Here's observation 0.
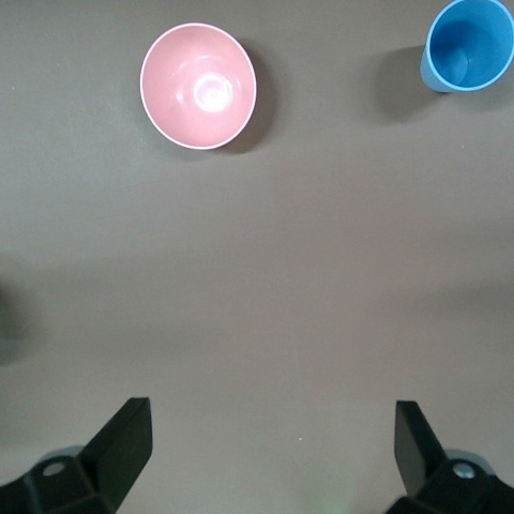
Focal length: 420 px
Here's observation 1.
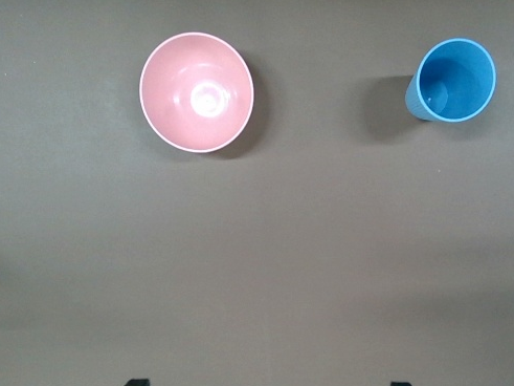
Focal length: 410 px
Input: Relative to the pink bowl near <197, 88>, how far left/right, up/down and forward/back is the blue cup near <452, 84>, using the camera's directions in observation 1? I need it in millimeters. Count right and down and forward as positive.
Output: (322, -2, -9)
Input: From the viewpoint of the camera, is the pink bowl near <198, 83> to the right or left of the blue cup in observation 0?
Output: left
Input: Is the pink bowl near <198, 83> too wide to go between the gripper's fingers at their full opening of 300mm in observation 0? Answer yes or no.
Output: No
